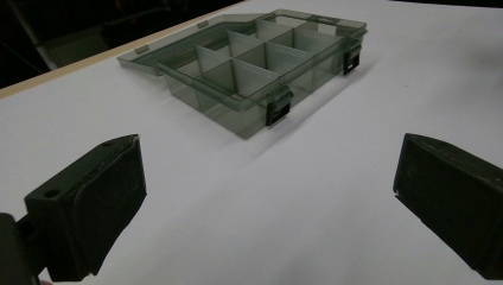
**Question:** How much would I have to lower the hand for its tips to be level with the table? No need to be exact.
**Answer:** 0.07 meters

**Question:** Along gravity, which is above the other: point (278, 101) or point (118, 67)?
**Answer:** Point (278, 101)

